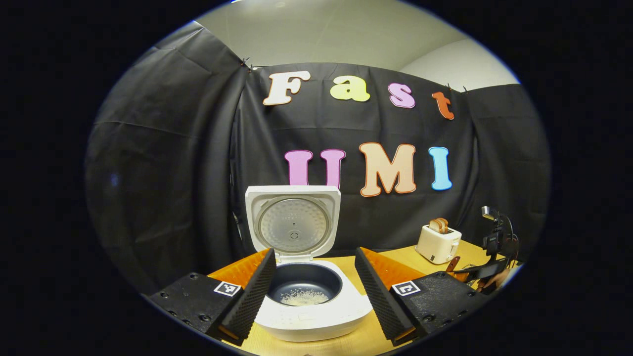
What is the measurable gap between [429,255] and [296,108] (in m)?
1.06

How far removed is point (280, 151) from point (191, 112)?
0.50 m

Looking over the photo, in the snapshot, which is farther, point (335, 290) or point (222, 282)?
point (335, 290)

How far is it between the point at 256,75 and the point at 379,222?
1.29 metres

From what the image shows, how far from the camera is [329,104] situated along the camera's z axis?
763mm

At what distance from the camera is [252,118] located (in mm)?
759

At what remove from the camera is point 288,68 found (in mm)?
790

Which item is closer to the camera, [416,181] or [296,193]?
[296,193]

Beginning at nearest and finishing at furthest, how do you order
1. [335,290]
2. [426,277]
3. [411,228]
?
[426,277] < [335,290] < [411,228]

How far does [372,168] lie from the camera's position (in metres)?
0.73

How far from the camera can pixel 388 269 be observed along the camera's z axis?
9.3 cm

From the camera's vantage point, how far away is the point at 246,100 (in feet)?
2.46

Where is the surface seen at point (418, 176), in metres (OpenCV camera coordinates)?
(0.565, -0.020, 0.742)

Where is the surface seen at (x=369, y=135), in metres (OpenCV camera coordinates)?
(0.271, -0.252, 0.733)

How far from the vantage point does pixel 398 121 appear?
2.383ft

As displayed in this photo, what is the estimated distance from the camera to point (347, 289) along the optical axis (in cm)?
26.7

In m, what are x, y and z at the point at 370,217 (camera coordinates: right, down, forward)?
(0.283, 0.219, 0.758)

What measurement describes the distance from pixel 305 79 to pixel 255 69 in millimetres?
410

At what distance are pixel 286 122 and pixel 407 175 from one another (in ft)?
2.36

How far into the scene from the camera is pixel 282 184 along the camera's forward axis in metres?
0.81

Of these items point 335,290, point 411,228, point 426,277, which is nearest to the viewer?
point 426,277

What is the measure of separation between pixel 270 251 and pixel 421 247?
73.7 centimetres
